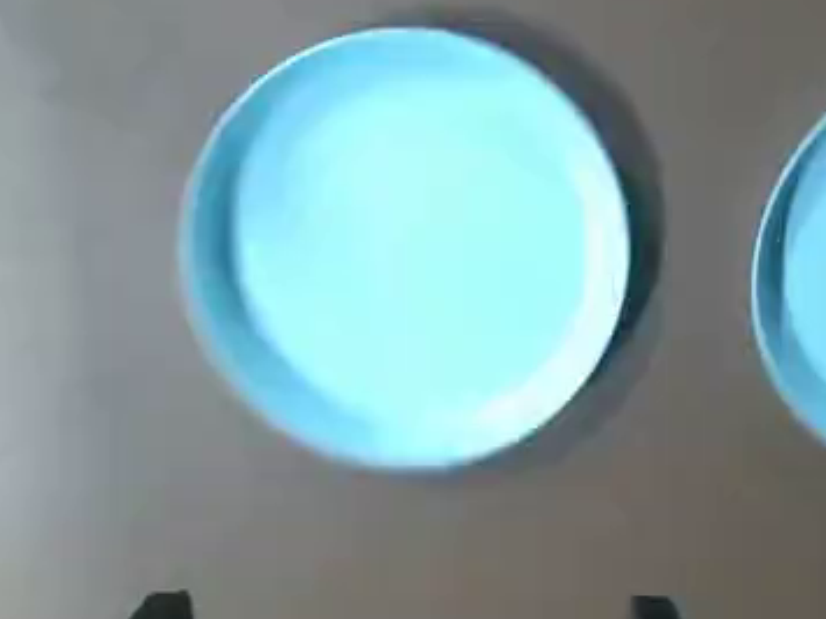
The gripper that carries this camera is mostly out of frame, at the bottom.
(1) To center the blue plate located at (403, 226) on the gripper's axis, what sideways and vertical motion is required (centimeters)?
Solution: left by 1.9 centimeters / up by 5.9 centimeters
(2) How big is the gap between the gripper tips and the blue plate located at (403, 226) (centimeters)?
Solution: 25.0 centimeters
